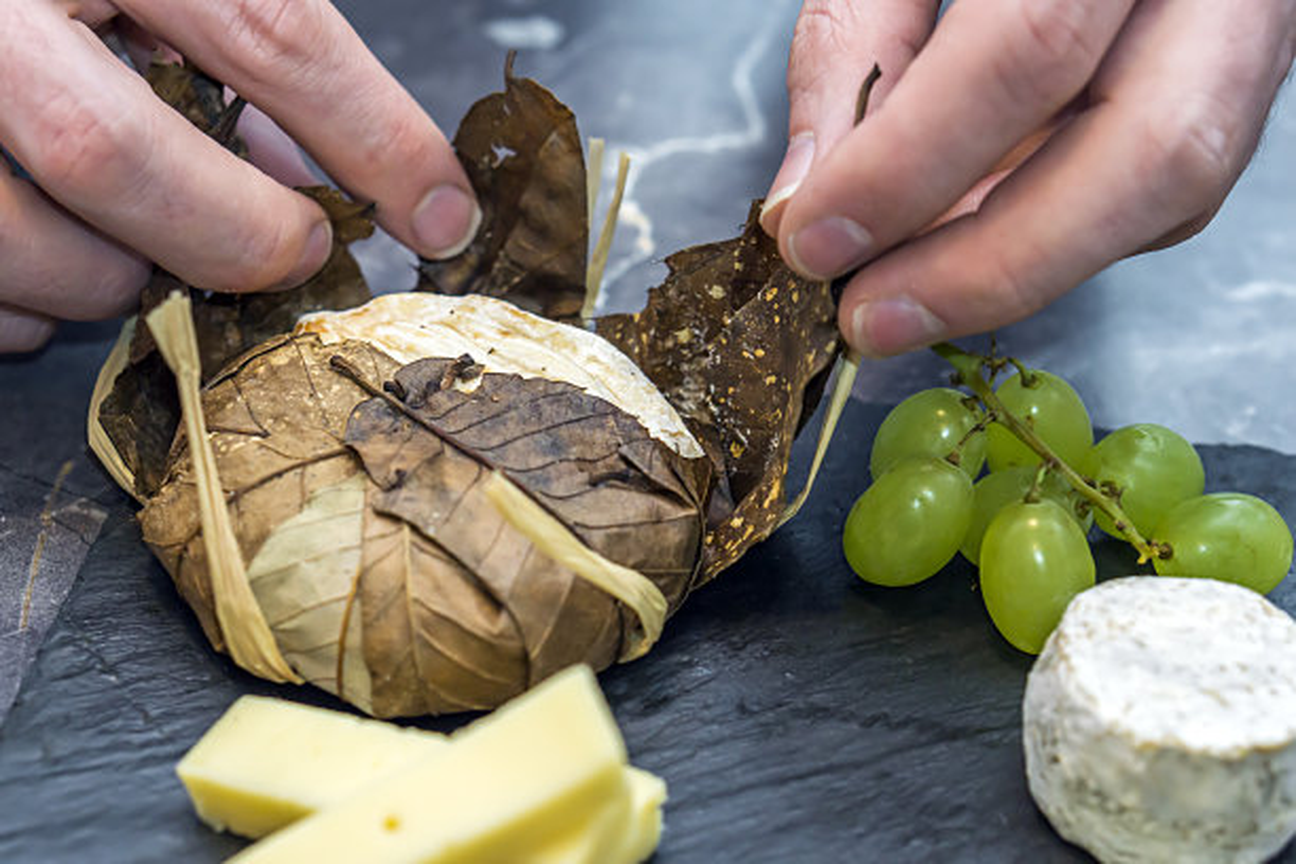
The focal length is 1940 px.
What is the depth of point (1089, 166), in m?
0.284
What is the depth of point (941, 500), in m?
0.322
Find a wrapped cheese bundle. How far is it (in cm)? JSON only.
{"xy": [464, 441], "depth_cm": 30.6}
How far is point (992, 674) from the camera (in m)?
0.315
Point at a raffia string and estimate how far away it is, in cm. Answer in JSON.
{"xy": [212, 505], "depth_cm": 29.6}
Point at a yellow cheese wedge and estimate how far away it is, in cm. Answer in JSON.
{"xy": [291, 763], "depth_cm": 27.5}
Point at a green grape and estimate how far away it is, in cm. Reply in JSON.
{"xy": [1032, 570], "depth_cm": 30.9}
